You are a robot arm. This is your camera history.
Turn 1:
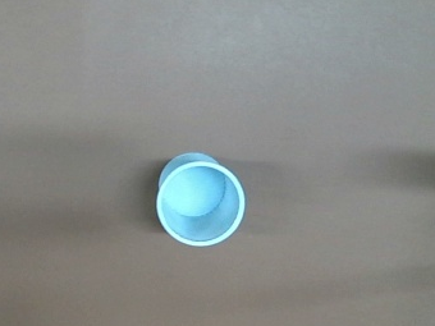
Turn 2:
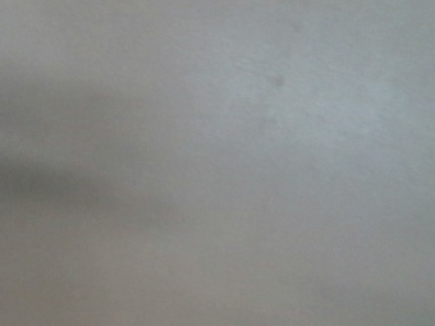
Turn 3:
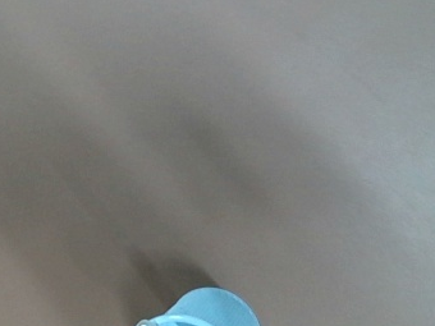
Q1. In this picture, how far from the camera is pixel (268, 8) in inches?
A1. 16.1

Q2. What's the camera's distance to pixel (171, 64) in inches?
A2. 16.8

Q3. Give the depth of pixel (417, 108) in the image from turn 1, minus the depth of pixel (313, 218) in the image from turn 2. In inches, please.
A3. 6.4

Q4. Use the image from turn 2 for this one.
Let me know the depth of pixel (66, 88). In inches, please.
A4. 16.3

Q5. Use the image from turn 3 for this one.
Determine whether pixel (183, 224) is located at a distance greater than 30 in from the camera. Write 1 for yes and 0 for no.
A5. 0

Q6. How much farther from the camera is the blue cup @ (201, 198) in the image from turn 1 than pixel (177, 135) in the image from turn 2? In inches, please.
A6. 6.5

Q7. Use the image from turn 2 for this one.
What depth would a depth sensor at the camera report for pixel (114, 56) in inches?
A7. 16.4

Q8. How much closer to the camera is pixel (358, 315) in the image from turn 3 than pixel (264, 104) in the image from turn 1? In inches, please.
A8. 8.0

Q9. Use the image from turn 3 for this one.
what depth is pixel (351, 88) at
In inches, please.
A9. 15.5

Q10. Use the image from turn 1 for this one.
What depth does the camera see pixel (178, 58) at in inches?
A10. 22.6

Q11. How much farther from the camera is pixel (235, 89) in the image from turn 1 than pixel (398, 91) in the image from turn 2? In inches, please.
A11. 5.6

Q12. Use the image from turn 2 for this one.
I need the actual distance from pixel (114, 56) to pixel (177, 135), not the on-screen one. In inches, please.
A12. 3.4

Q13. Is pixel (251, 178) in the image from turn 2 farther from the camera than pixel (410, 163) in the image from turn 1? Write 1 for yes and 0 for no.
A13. 0

